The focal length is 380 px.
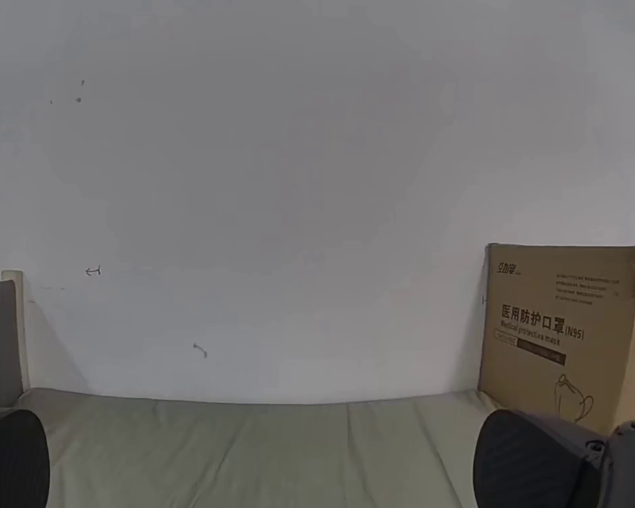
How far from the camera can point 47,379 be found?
97.2 cm

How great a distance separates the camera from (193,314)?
105.8 centimetres

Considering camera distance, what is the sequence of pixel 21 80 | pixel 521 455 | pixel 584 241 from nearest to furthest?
pixel 521 455 → pixel 21 80 → pixel 584 241

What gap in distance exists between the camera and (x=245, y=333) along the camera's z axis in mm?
1086

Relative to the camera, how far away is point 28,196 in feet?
3.123

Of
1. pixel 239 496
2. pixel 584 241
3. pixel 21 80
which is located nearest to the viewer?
pixel 239 496

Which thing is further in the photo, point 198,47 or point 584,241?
point 584,241

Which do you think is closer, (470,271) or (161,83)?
(161,83)

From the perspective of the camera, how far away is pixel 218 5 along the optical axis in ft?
3.413

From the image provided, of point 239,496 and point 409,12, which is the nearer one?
point 239,496

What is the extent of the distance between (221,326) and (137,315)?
25.3 centimetres

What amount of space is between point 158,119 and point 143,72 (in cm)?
17.1

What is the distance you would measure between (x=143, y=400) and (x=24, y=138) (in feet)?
3.037

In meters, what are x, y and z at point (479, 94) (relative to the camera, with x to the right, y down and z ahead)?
(0.583, -0.544, 1.198)

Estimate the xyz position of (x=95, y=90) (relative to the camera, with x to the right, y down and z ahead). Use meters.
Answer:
(-0.683, -0.516, 0.982)

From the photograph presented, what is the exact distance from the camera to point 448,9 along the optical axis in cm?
117.1

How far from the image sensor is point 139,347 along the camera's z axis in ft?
3.377

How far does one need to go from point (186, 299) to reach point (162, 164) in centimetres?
40.7

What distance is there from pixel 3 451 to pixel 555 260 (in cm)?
110.4

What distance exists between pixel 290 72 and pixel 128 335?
942 mm

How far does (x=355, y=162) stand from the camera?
113.3 cm

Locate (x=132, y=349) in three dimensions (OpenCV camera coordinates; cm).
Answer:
(-54.3, 29.5, 102.6)

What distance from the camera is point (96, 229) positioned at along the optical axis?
100.0 cm
